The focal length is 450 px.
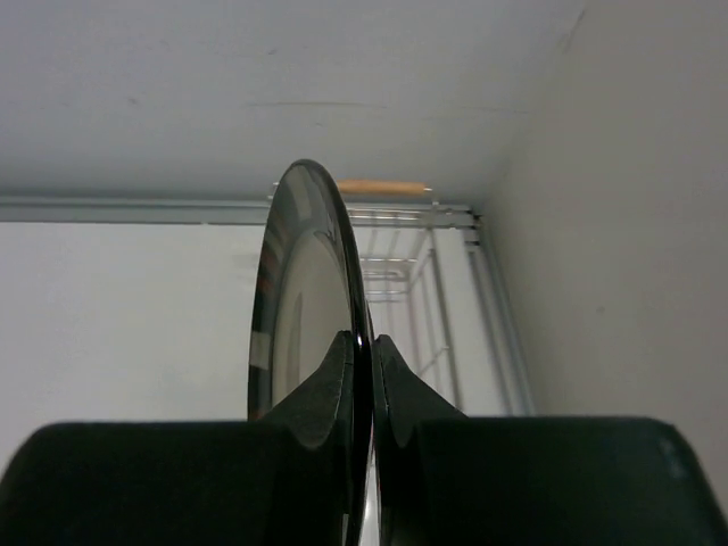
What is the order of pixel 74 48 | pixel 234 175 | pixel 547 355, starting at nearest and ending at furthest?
pixel 74 48 < pixel 547 355 < pixel 234 175

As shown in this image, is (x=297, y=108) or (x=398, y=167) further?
(x=398, y=167)

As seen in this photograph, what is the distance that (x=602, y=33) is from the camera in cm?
45.4

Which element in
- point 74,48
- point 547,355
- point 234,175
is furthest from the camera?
point 234,175

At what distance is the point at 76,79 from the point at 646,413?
670mm

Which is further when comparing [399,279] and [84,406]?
[399,279]

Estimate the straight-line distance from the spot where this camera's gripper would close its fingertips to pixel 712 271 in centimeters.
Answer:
32.8

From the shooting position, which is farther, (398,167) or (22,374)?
(398,167)

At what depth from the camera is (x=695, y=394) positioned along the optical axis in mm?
355

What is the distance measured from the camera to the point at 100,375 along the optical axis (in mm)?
487

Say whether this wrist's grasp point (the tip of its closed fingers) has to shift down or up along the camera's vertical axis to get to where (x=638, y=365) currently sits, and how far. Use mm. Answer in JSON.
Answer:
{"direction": "down", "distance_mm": 59}

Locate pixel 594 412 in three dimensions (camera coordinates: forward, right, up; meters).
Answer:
(0.471, 0.236, -0.142)

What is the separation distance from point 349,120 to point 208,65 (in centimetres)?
17.4

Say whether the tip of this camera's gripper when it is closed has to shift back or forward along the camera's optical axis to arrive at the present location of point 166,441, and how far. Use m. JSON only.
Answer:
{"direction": "back", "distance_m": 0.116}

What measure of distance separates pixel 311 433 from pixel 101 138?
0.608 metres

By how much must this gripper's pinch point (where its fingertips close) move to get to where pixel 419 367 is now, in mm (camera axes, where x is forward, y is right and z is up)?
(386, 59, -85)

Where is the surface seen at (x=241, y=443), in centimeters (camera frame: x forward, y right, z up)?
(3.6, -1.1, -1.3)

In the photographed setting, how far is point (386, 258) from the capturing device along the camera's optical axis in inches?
23.33

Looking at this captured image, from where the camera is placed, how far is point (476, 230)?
689mm

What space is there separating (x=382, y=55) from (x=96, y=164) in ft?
1.289

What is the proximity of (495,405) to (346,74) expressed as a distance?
43.0cm

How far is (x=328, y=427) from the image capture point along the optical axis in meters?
0.074

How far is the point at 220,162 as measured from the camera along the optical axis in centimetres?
59.6

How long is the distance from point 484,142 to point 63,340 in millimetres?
580

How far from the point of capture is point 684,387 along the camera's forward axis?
1.200ft

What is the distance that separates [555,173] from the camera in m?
0.537

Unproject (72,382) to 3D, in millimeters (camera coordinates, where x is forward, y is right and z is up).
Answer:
(479, -325, -113)
